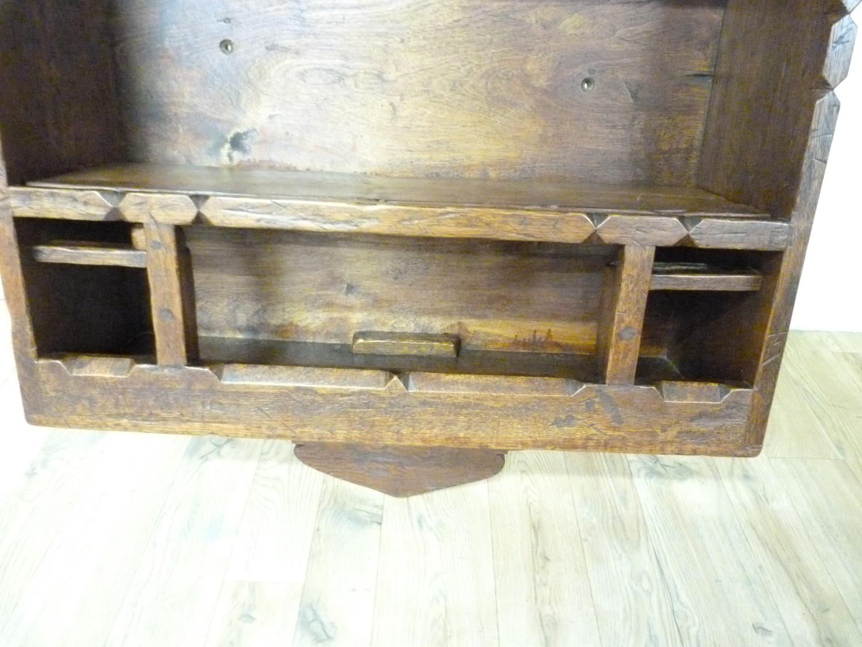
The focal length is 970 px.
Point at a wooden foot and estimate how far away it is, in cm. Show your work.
Position in the image: (401, 465)
Edges: (297, 456), (501, 469)
Size in the image = √((501 − 297)² + (469 − 456)²) = 204 px
True size ≈ 24.1 cm
Depth = focal length × true size ÷ size in the image = 970 × 24.1 ÷ 204 = 114.6 cm
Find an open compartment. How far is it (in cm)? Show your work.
Position in the image: (398, 298)
Edges: (195, 291), (598, 312)
Size in the image = √((598 − 195)² + (312 − 291)²) = 404 px
True size ≈ 50.1 cm
Depth = focal length × true size ÷ size in the image = 970 × 50.1 ÷ 404 = 120.3 cm
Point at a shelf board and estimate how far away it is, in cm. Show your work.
Position in the image: (401, 206)
Edges: (10, 194), (788, 230)
Size in the image = √((788 − 10)² + (230 − 194)²) = 779 px
True size ≈ 78.0 cm
Depth = focal length × true size ÷ size in the image = 970 × 78.0 ÷ 779 = 97.1 cm
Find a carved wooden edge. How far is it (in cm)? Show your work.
Position in the image: (401, 217)
Edges: (15, 205), (782, 234)
Size in the image = √((782 − 15)² + (234 − 205)²) = 768 px
True size ≈ 76.6 cm
Depth = focal length × true size ÷ size in the image = 970 × 76.6 ÷ 768 = 96.7 cm
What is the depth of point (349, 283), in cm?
120.8
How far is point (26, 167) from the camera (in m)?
0.99
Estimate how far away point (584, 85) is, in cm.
112.9
